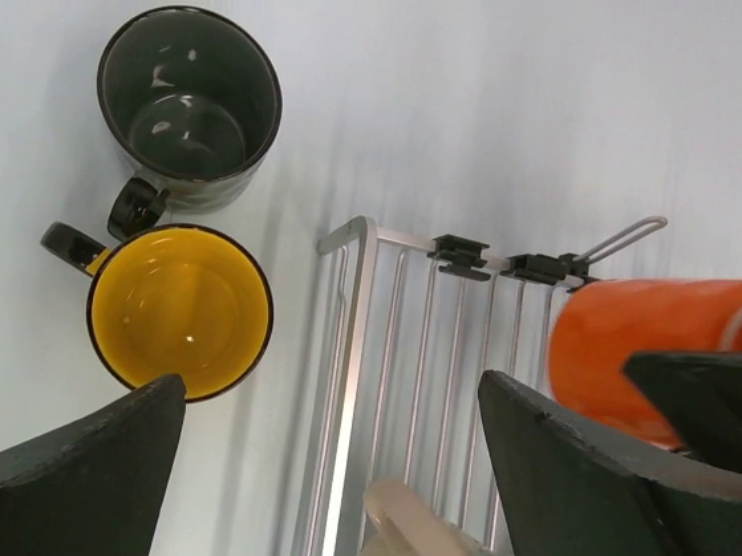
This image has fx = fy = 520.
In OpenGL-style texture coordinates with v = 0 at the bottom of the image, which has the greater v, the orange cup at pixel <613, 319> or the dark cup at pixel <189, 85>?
The dark cup
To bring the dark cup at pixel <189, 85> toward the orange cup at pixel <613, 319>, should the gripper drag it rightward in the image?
Yes
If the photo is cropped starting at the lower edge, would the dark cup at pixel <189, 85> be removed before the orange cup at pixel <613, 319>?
No
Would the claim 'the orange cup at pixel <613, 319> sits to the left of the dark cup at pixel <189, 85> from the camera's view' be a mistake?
Yes
